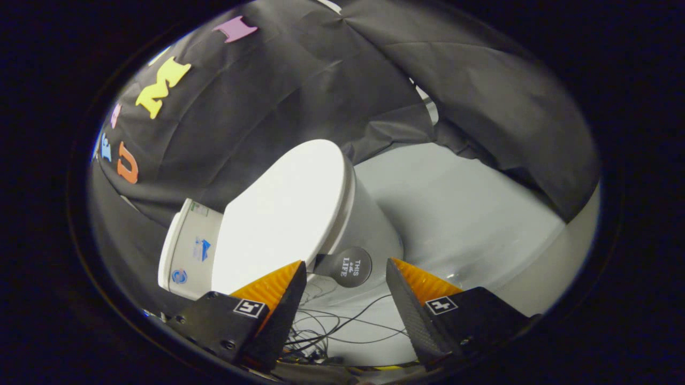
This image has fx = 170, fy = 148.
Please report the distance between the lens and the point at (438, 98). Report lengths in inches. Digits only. 17
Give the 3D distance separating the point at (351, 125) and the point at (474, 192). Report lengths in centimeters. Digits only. 75
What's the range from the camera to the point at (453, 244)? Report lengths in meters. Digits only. 0.41
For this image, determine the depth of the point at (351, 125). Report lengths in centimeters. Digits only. 91
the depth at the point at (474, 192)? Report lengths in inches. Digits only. 18
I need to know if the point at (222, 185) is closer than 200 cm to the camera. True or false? True.
